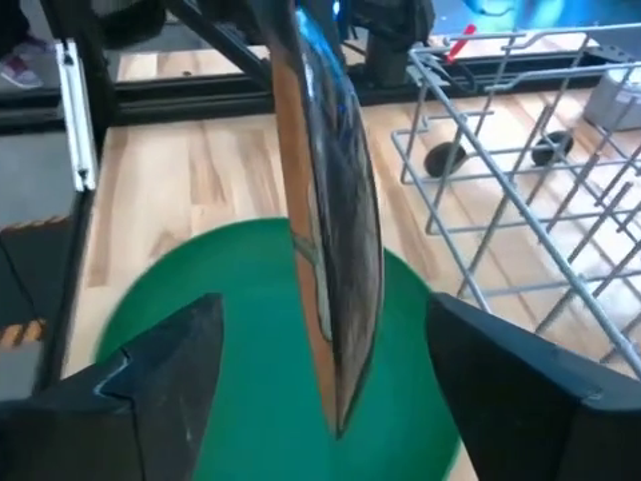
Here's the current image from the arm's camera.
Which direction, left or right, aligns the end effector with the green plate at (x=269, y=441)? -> Left
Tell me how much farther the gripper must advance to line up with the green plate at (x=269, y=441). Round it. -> 13 centimetres
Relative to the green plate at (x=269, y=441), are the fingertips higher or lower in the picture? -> Higher
